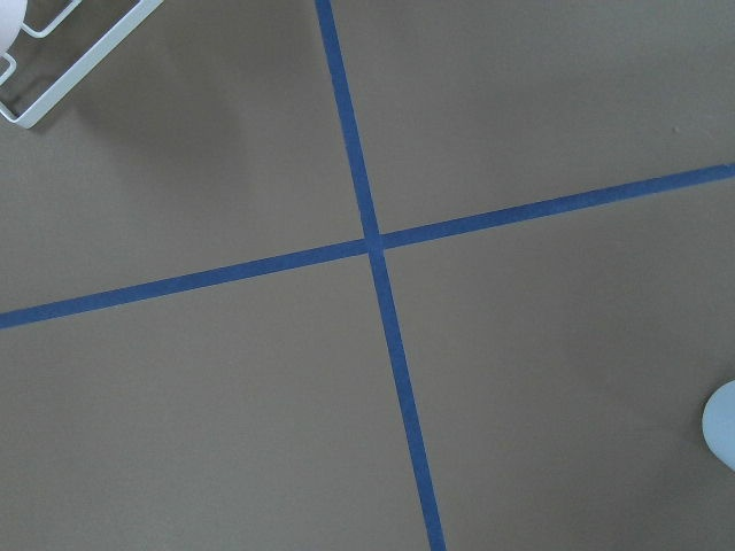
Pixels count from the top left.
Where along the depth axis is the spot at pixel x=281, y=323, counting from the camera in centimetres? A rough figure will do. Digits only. 34
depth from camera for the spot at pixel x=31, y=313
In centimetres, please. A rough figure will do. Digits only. 34
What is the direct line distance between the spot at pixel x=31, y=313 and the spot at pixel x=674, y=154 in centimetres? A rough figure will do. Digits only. 42
